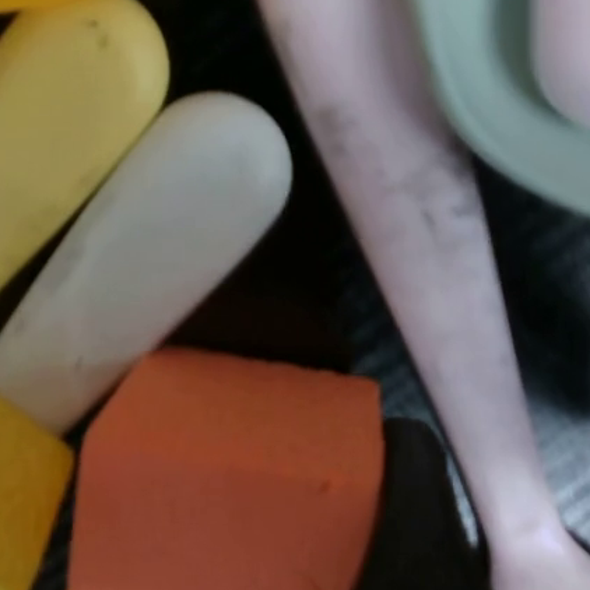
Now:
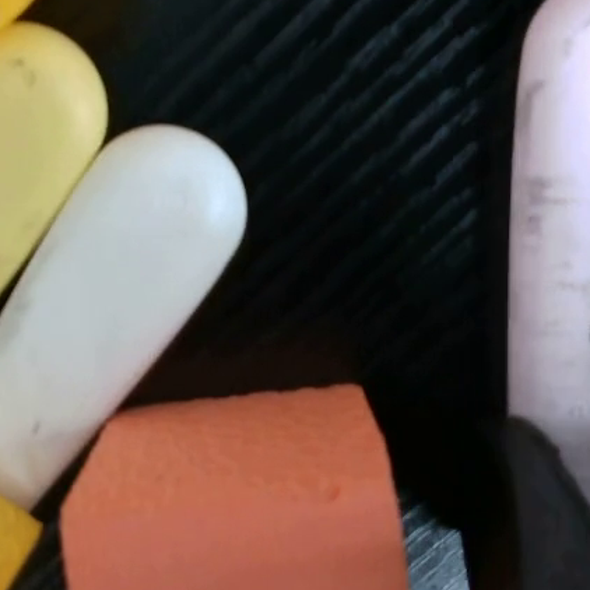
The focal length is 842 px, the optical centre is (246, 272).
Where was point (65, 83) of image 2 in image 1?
[134, 44]
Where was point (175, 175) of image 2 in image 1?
[231, 141]
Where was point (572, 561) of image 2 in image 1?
on the gripper
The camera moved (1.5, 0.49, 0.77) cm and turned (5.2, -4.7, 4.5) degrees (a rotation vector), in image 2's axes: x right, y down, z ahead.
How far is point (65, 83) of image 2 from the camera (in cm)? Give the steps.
In image 1: (134, 44)
Lens distortion: small
Corrected for the turn = (134, 44) rotated by (-5.2, 4.7, -4.5) degrees = (191, 132)
Parallax in x = 191 - 65 = 126 px
Pixels from centre = 191 - 246 = -55 px
Depth = (focal length * move right - pixels from centre * move ahead) / parallax = (842 * 1.5 - (-55) * 0.77) / 126 = (1263 - (-42.35)) / 126 = 1305.35 / 126 = 10.4 cm
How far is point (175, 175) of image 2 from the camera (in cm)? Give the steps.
In image 1: (231, 141)
Lens distortion: small
Corrected for the turn = (231, 141) rotated by (-5.2, 4.7, -4.5) degrees = (293, 217)
Parallax in x = 293 - 175 = 118 px
Pixels from centre = 293 - 246 = 47 px
Depth = (focal length * move right - pixels from centre * move ahead) / parallax = (842 * 1.5 - 47 * 0.77) / 118 = (1263 - 36.19) / 118 = 1226.81 / 118 = 10.4 cm
